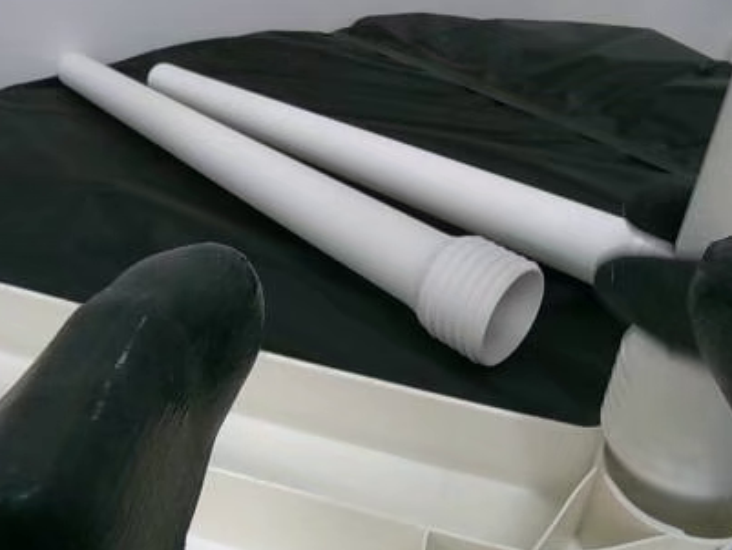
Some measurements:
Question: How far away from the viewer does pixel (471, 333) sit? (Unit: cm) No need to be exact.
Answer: 34 cm

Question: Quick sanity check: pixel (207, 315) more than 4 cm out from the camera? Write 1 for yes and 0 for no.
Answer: 1

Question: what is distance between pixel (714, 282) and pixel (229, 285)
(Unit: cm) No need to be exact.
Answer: 6 cm

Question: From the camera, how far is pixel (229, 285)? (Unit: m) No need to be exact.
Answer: 0.09 m

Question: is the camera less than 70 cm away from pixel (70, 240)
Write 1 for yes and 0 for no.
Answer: 1

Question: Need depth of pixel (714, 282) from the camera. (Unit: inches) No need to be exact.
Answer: 4 in

